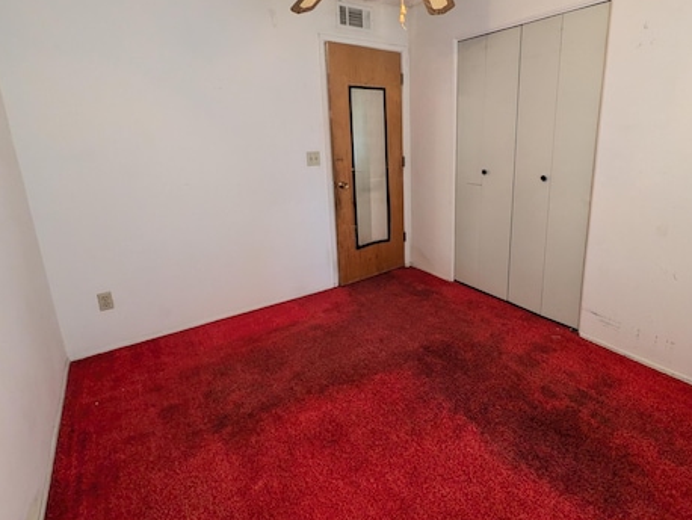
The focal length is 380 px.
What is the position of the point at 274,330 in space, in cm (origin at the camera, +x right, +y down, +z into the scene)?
(-47, 46, 278)

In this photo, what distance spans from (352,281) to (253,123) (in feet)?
5.11

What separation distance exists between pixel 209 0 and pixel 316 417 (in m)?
2.52

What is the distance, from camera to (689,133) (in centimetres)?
160

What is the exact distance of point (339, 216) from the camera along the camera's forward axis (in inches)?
126

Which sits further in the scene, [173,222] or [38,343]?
[173,222]

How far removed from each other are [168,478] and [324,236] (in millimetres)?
1894

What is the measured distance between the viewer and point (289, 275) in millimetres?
3153

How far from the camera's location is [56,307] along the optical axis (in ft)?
8.10

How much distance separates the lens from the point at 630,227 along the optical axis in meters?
1.95

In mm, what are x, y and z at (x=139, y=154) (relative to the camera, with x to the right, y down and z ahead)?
(-1215, -651, 2427)

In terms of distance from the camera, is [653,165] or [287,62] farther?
[287,62]

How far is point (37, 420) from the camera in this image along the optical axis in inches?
71.1

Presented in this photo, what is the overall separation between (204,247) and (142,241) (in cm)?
36

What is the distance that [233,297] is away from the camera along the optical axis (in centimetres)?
297

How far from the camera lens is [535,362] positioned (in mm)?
2165

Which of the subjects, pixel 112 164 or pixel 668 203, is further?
pixel 112 164

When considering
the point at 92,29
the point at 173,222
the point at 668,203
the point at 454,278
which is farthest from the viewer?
the point at 454,278

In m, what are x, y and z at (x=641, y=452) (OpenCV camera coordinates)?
(1.25, 0.81, 1.53)

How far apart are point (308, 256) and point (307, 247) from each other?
0.08 m

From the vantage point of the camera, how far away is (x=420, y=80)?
308 cm

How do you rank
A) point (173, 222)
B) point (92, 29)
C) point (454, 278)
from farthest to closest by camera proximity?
point (454, 278) > point (173, 222) > point (92, 29)

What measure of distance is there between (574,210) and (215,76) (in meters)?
2.49
